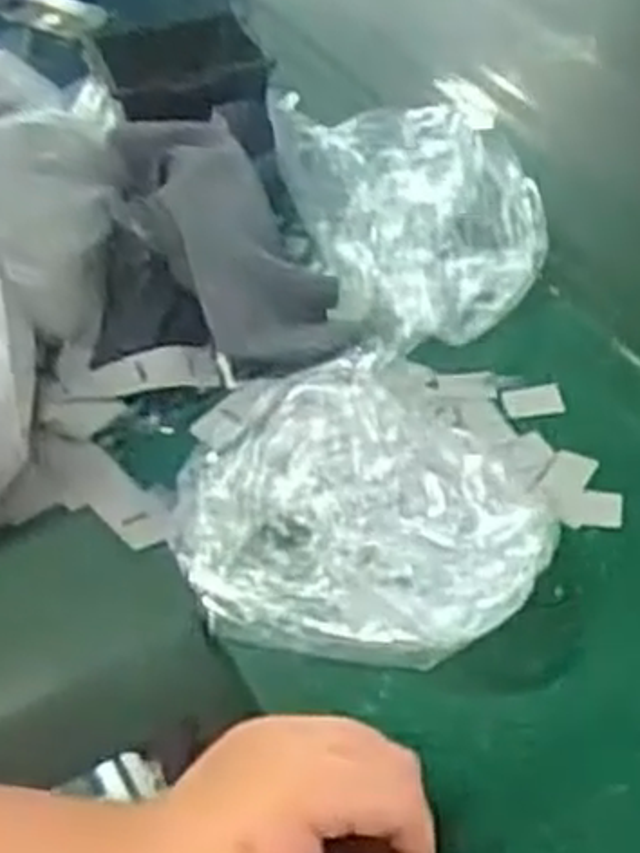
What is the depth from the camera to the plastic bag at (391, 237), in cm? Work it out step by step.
Edges: (300, 219), (547, 221)
True span across the line of sight ≈ 15.6 cm
Span in the image = √((547 - 300)² + (221 - 219)²) = 247 px
Focal length ≈ 1230 px
Depth = focal length × true span / span in the image = 1230 × 15.6 / 247 = 77.7 cm
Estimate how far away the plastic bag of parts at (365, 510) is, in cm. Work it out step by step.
Edges: (171, 534), (559, 534)
True span across the line of sight ≈ 18.8 cm
Span in the image = 559 - 171 = 388 px
Depth = focal length × true span / span in the image = 1230 × 18.8 / 388 = 59.6 cm
